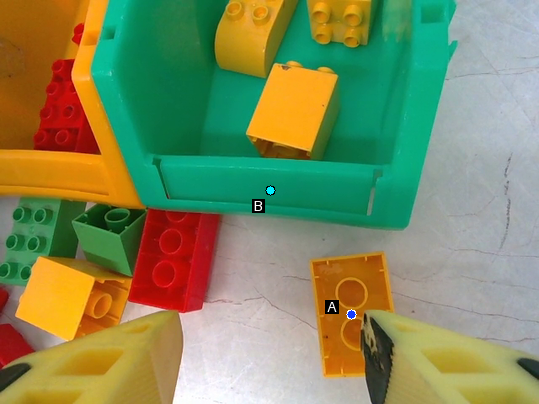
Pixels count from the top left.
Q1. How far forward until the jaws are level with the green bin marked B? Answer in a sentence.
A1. Only counting the approach direction, the green bin marked B is forward of the fingertip plane by 0.059 m.

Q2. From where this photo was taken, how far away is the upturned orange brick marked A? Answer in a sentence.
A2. The upturned orange brick marked A lies at roughly 0.137 m from the camera.

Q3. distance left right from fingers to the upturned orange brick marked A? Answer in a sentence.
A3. Laterally, the upturned orange brick marked A lies away from the gripper tips by 0.034 m to the right.

